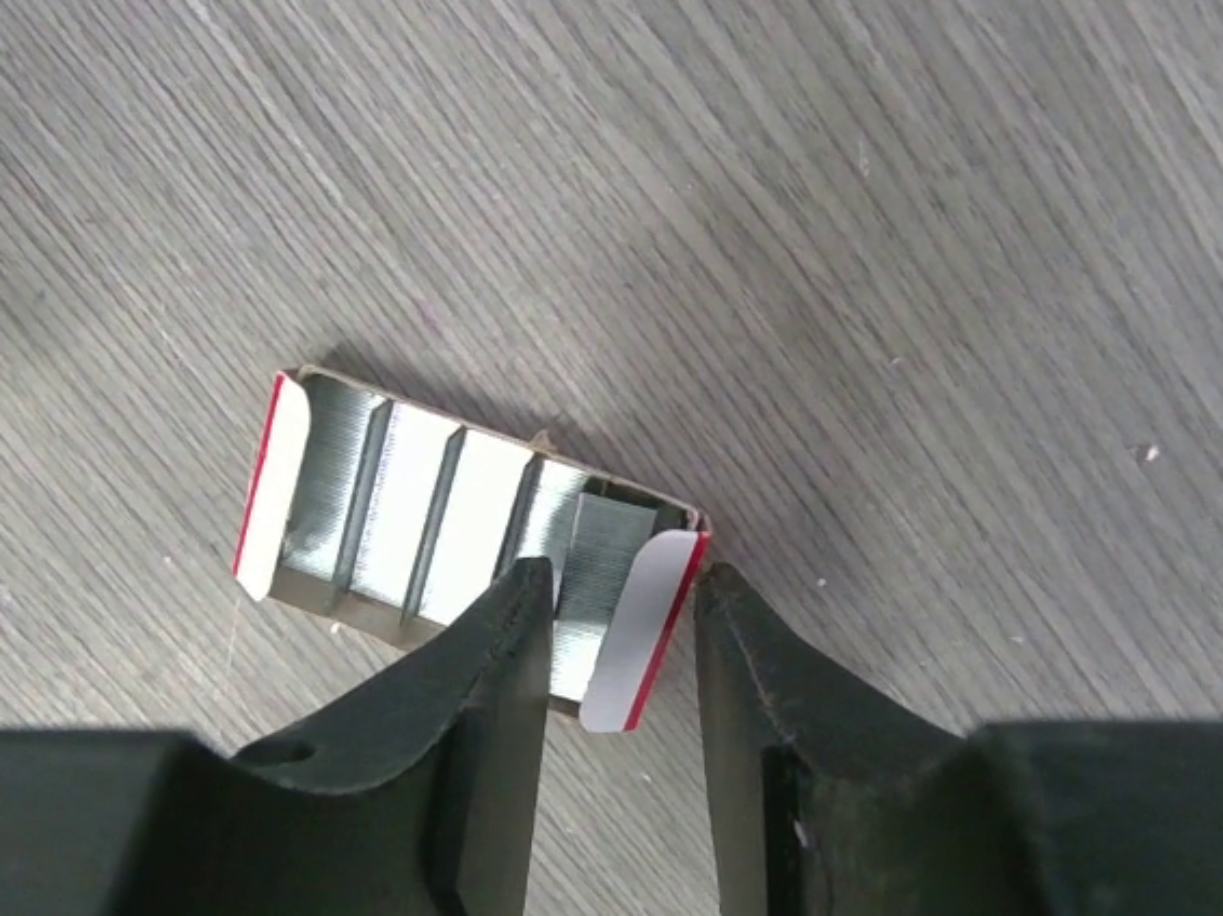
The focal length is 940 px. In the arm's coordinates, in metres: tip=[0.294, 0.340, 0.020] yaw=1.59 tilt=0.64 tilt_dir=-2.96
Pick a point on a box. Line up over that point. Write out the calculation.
Box: pixel (402, 500)
Going straight down, the gripper lands at: (620, 574)
Offset right in the image ≈ -0.037 m
Offset up in the image ≈ 0.011 m
Image right, in the arm's axes = (cos(yaw), sin(yaw)) = (cos(1.59), sin(1.59)) = (-0.019, 1.000)
Image up, in the arm's axes = (-sin(yaw), cos(yaw)) = (-1.000, -0.019)
Move = offset right × image right + offset up × image up = -0.037 × (-0.019, 1.000) + 0.011 × (-1.000, -0.019) = (-0.010, -0.037) m
New position = tip + move = (0.294, 0.340) + (-0.010, -0.037) = (0.284, 0.303) m
Length of the move = √((-0.010)² + (-0.037)²) = 0.038 m
Already lined up (within 0.02 m)? 0.038 ≥ 0.02, so no
